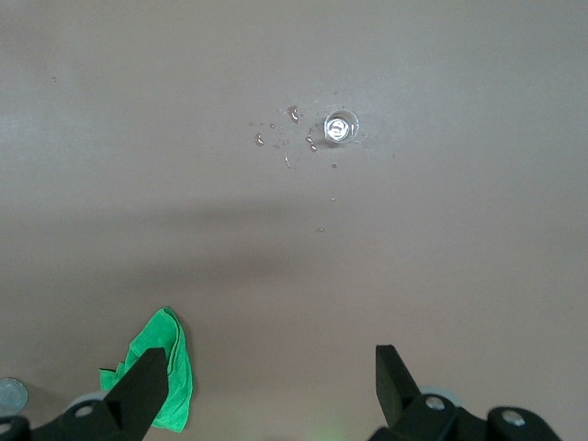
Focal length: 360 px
**Please compute the straight-line distance between the spot at pixel <503, 164> and the spot at pixel <401, 245>. Measure in metres.**
0.215 metres.

**Give the 3D distance separating the spot at pixel <22, 30> and the spot at pixel <279, 418>. Measure in metres.**
0.804 metres.

**Need depth of the spot at pixel <292, 203> from the camera. Measure in metres.**
0.608 metres.

**i need the depth for the spot at pixel <50, 401>
Measure in metres.**
0.682 metres.

**How far from the spot at pixel <50, 401> is the spot at pixel <292, 203>, in metres?**
0.608 metres.

